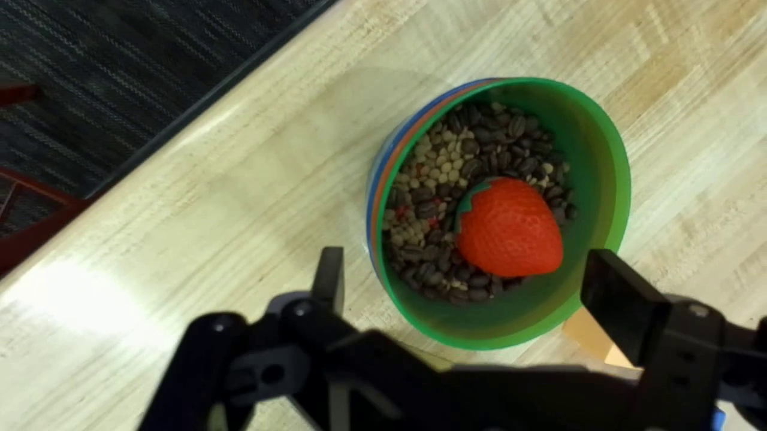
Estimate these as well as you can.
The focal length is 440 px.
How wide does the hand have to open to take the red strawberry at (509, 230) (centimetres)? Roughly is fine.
It's about 4 centimetres across.
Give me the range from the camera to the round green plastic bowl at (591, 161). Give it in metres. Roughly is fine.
0.21 metres from the camera.
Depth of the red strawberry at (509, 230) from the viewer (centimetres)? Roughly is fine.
It's about 19 centimetres away.
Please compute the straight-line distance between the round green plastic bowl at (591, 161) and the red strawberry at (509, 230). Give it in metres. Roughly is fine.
It comes to 0.07 metres.
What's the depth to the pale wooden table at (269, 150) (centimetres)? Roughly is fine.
Close to 21 centimetres.
